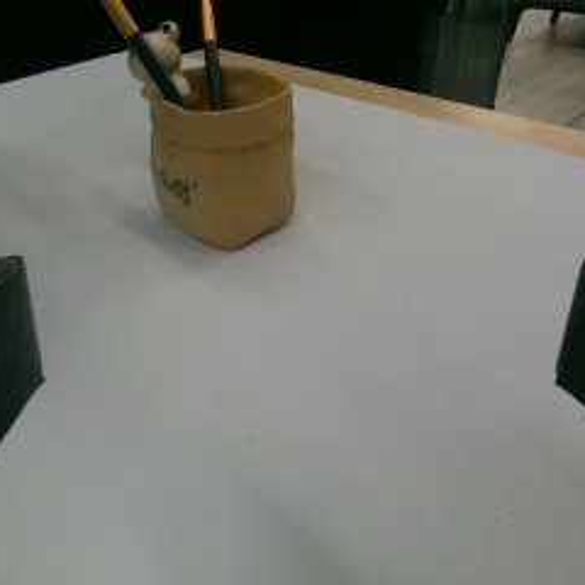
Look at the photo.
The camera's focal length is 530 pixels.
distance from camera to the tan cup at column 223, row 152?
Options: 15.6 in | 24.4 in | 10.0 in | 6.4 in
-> 10.0 in
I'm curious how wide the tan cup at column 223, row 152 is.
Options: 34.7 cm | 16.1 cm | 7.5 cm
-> 7.5 cm
